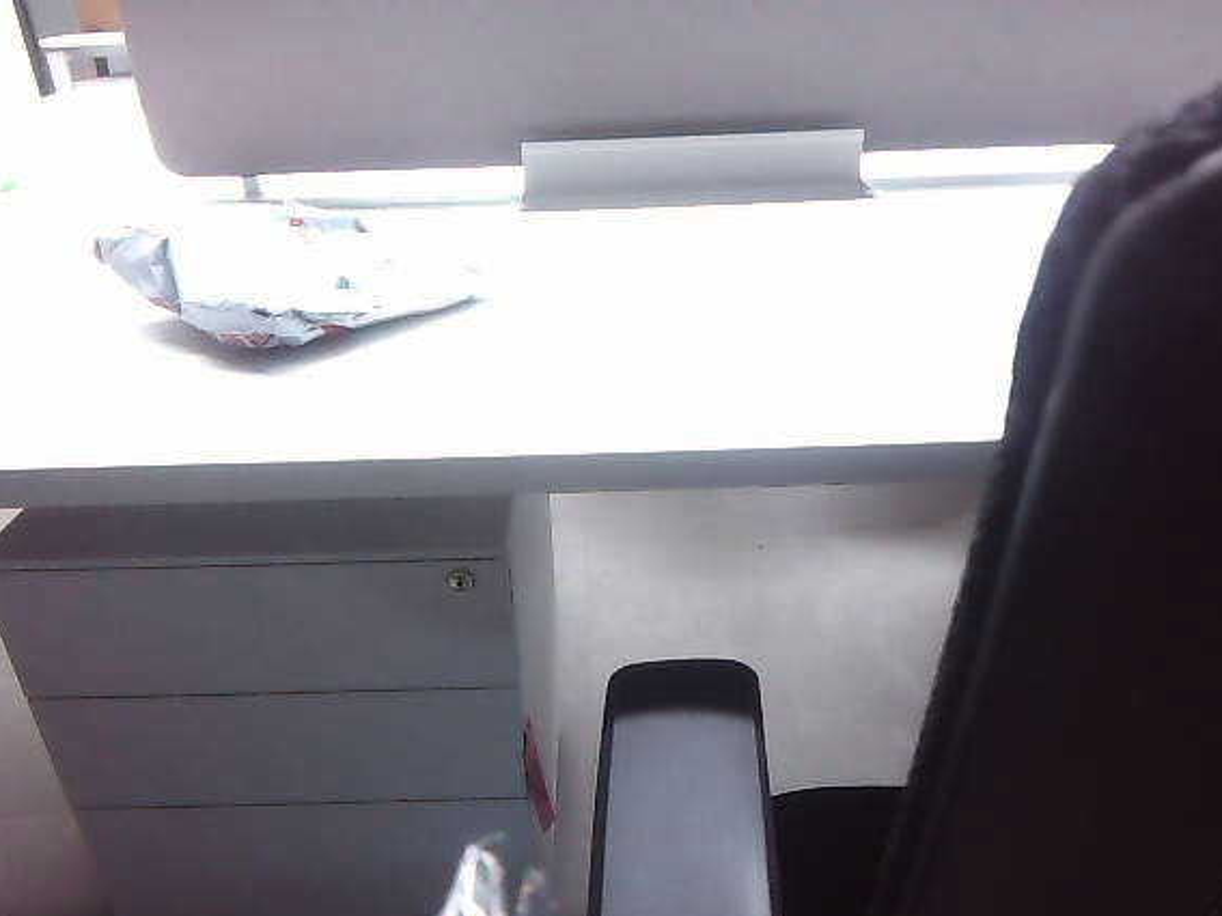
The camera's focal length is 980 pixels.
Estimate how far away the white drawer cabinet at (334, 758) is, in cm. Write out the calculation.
Real span ≈ 39.9 cm
Edge pixels: (58, 769), (521, 751)
Span in pixels = √((521 − 58)² + (769 − 751)²) = 463 px
Depth = focal length × real span ÷ span in pixels = 980 × 39.9 ÷ 463 = 84.5 cm
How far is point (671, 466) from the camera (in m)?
0.530
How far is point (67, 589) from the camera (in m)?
0.746
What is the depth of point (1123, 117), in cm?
111.2
